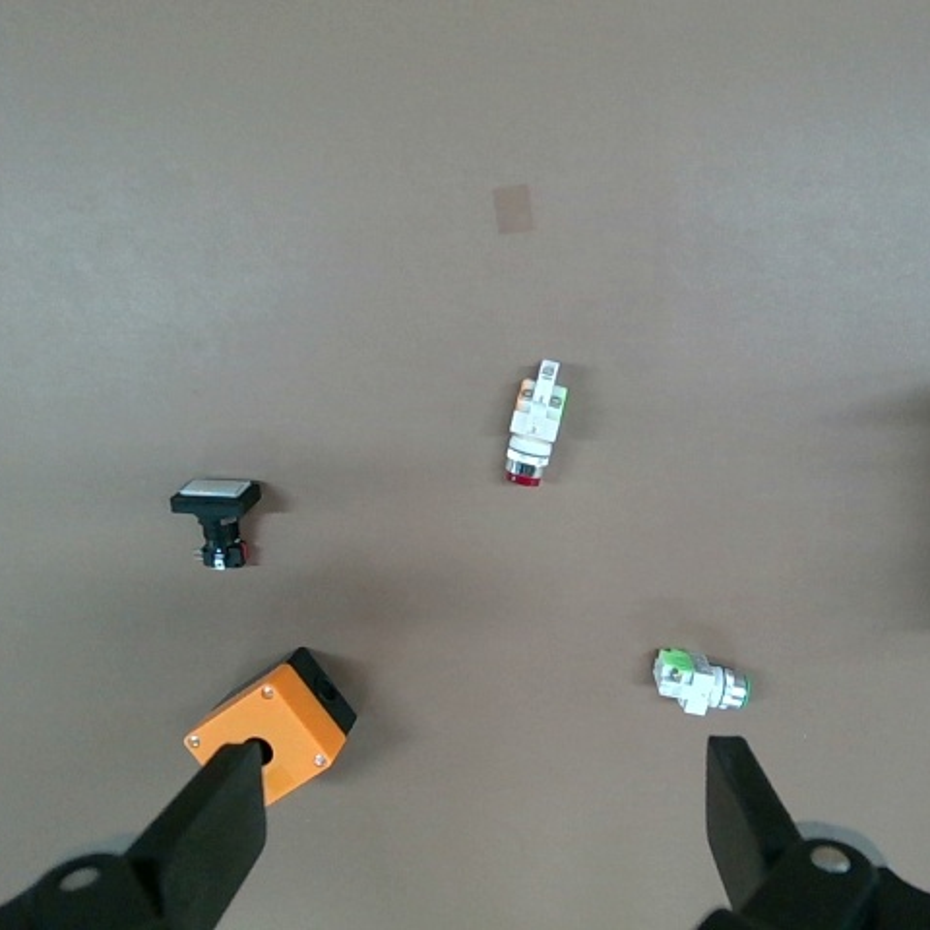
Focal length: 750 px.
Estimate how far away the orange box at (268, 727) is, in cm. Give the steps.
Physical size ≈ 7.4 cm
Opposite edges: (241, 690), (307, 781)
Apparent size = √((307 - 241)² + (781 - 690)²) = 112 px
Distance = focal length × physical size / apparent size = 750 × 7.4 / 112 = 49.6 cm
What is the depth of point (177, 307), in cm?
50.7
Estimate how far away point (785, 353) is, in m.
0.497
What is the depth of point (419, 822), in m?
0.572
